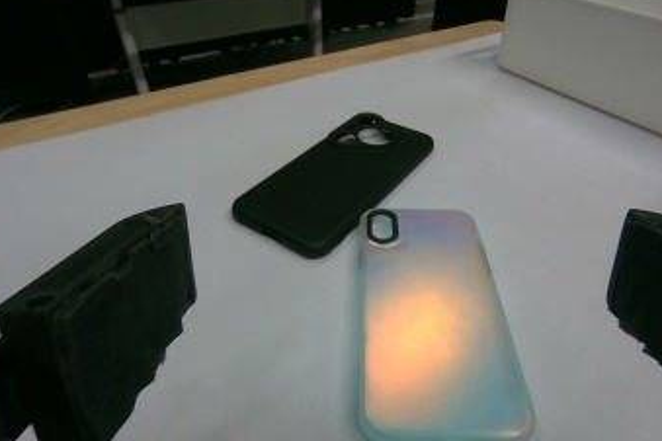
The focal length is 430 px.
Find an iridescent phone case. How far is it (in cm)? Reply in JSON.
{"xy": [442, 391], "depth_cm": 18.6}
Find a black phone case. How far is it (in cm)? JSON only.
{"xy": [305, 205], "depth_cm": 27.8}
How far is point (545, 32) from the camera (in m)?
0.43
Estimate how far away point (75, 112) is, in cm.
42.2
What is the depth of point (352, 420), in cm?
18.2
